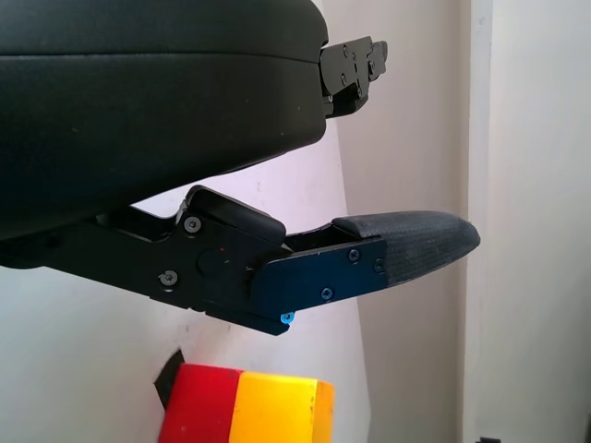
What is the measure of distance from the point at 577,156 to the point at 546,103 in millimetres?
93

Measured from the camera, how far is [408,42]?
500 mm

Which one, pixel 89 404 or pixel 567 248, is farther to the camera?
pixel 567 248

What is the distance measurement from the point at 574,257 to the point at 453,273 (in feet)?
0.613

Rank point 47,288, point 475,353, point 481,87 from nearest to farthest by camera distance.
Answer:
point 47,288 → point 481,87 → point 475,353

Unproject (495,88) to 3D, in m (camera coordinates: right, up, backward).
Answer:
(0.282, 0.183, -0.504)

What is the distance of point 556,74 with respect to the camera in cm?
48.4

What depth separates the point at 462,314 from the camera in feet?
2.047

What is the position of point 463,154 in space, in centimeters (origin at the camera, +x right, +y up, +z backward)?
(24.6, 9.3, -52.6)

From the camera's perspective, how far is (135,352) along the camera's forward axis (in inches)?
7.99

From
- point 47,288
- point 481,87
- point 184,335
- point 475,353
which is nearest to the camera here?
point 47,288

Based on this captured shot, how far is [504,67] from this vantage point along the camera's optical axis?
493 mm

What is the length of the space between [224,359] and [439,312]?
492 mm

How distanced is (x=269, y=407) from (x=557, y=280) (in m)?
0.598

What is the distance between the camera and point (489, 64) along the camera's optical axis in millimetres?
448

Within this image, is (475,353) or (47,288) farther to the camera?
(475,353)

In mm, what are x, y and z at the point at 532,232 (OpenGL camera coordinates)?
(382, -22, -577)

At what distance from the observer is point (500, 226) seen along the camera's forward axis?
584 mm

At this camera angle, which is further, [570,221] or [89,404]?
[570,221]

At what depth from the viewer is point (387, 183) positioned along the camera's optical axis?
0.591 m

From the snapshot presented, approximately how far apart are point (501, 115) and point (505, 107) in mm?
12

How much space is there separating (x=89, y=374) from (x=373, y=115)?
0.495 meters

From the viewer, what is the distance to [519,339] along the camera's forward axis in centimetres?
66.3
